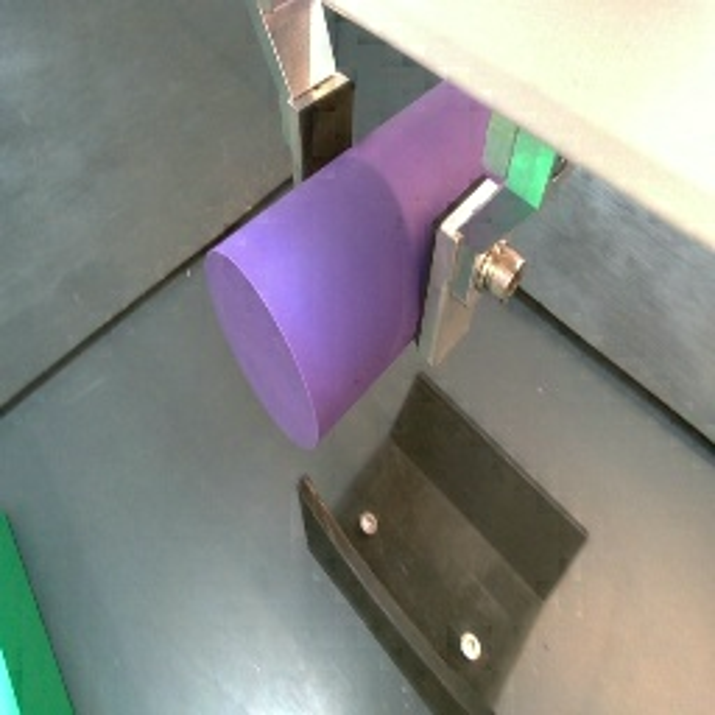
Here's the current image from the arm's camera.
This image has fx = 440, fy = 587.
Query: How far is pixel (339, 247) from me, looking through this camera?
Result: Roughly 12.5 centimeters.
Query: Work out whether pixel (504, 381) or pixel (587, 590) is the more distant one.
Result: Farther: pixel (504, 381)
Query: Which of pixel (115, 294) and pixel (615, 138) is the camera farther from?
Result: My answer is pixel (115, 294).
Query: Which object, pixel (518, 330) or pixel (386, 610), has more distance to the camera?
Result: Pixel (518, 330), by depth.
